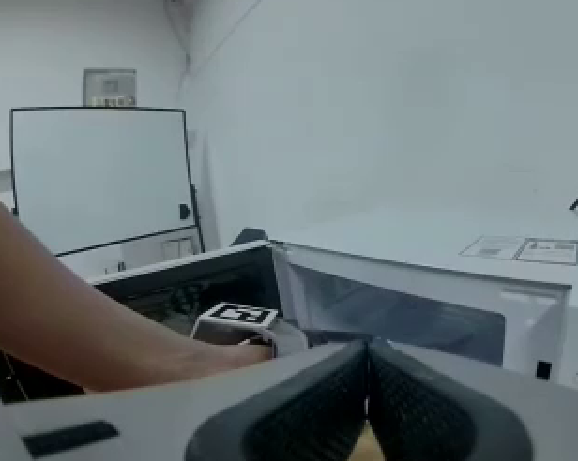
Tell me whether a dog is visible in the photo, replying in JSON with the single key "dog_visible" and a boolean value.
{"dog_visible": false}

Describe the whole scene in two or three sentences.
A person's bare arm reaches in from the left, with the hand near a device that has a black-and-white square marker on it, in front of a white microwave with its door open. Dark, textured gripper fingers fill the bottom of the view. Behind them are a plain pale wall and a whiteboard with a thin dark frame.

Find the difference in distance from the camera, pixel x=259, y=148 versus pixel x=505, y=109. [centimetres] Leave out the unit.
96.4

what's the real distance the microwave at pixel x=524, y=298 to pixel x=196, y=14
[centimetres] Leave out the unit.
279.3

Depth of the microwave at pixel x=524, y=298 from the viewer? [centimetres] Leave out the unit.
13.6

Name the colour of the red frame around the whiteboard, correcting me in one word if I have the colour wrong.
Black

